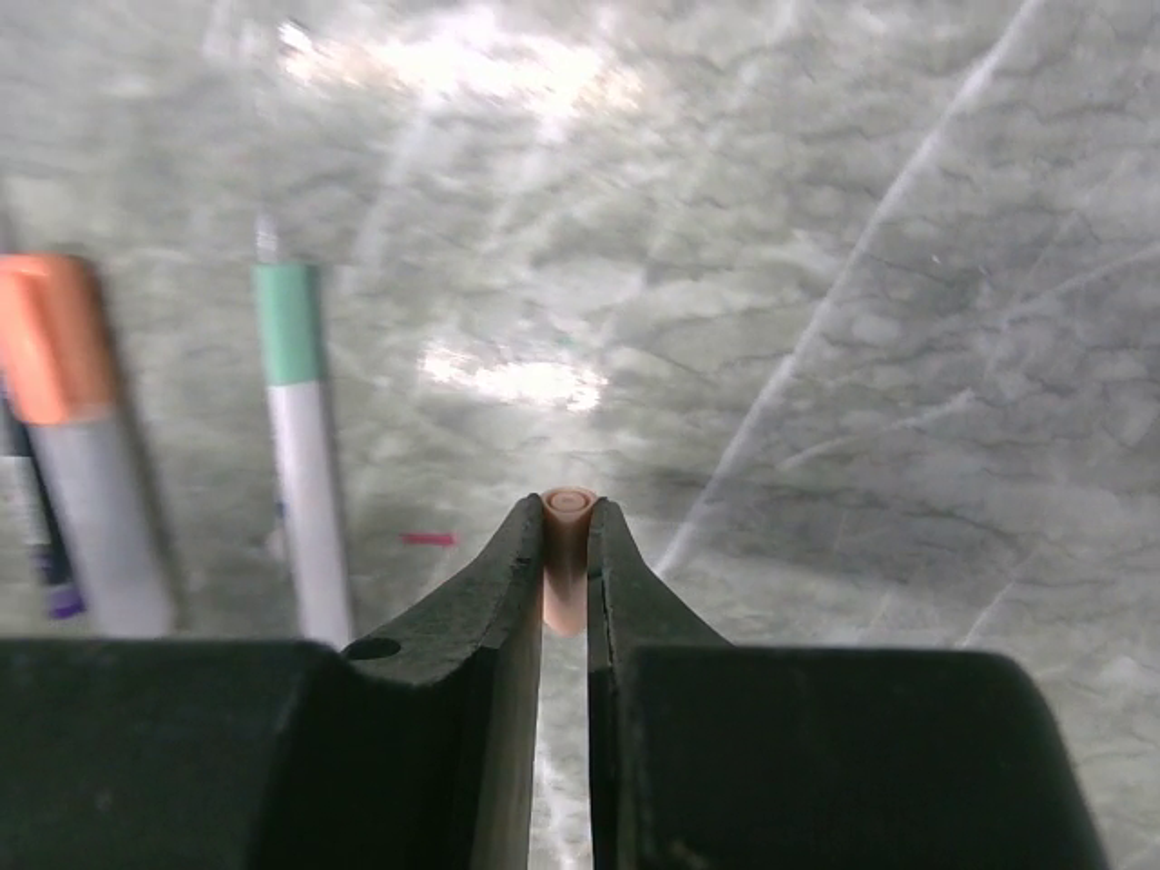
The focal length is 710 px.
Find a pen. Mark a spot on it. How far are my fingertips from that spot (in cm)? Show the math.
Where the fingertips would meet: at (568, 520), depth: about 14.9 cm
Pen: at (55, 348), depth: about 19.0 cm
Ahead = object depth - fingertip depth = 19.0 - 14.9 = 4.1 cm
Right of the fingertips: about -14.0 cm
Down from the fingertips: about -4.1 cm
Total distance = sqrt(ahead^2 + right^2 + down^2) = sqrt(4.1^2 + (-14.0)^2 + (-4.1)^2) = 15.2 cm
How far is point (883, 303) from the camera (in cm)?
15.9
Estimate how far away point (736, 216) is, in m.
0.160
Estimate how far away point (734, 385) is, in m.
0.172
